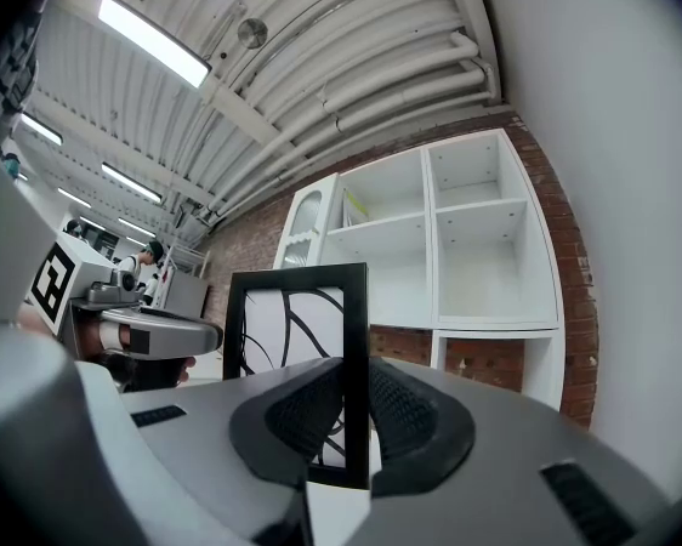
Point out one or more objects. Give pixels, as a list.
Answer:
- strip light (154, 41)

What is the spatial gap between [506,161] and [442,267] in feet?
1.439

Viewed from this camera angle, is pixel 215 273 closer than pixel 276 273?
No

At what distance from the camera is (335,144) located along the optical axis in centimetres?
131.6

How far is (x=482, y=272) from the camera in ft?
1.789

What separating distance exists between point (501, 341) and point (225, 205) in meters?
3.155

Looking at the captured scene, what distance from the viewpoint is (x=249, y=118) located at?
134.5 cm

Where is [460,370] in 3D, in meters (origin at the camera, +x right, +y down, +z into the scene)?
(0.427, 0.362, 0.546)

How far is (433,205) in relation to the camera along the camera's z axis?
481 mm

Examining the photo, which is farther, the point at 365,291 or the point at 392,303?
the point at 392,303

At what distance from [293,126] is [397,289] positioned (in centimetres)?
140.8

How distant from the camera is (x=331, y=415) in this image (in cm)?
10.0

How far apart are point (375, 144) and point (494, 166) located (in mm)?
1009

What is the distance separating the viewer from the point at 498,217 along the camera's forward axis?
41.2cm

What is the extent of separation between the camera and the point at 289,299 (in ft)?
0.445

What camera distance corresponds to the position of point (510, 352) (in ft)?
1.514

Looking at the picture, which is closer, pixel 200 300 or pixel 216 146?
pixel 216 146

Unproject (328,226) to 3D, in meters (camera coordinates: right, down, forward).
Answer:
(-0.053, -0.191, 0.735)
